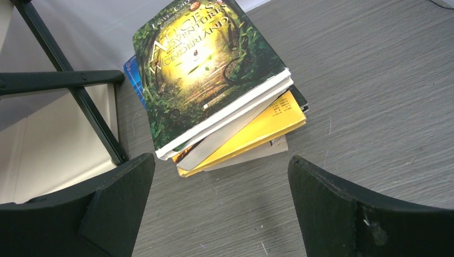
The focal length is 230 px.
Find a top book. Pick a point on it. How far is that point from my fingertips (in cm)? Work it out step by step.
Where the fingertips would meet: at (219, 159), depth: about 14.9 cm
Top book: at (213, 70), depth: about 24.1 cm
Ahead = object depth - fingertip depth = 24.1 - 14.9 = 9.2 cm
Right of the fingertips: about -0.8 cm
Down from the fingertips: about -8.1 cm
Straight-line distance = sqrt(ahead^2 + right^2 + down^2) = sqrt(9.2^2 + (-0.8)^2 + (-8.1)^2) = 12.3 cm
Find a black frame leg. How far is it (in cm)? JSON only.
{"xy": [49, 48], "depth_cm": 35.2}
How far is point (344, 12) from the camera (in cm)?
40.3
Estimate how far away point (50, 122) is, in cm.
50.8
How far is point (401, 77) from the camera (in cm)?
31.8
